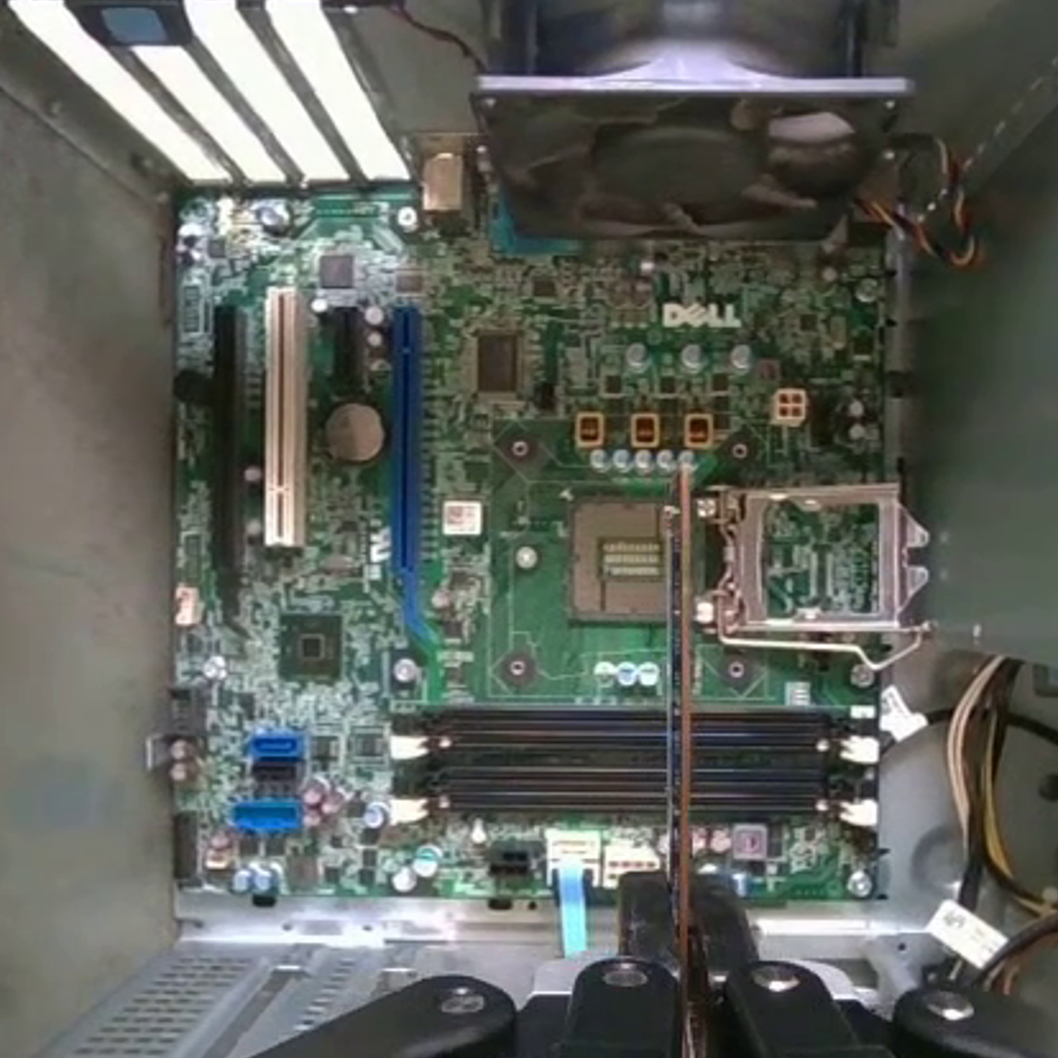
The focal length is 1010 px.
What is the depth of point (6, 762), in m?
0.261
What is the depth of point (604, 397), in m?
0.347
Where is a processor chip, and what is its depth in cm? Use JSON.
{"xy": [619, 558], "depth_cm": 34.7}
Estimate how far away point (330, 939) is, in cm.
36.1
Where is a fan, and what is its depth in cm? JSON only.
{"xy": [704, 116], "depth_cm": 21.9}
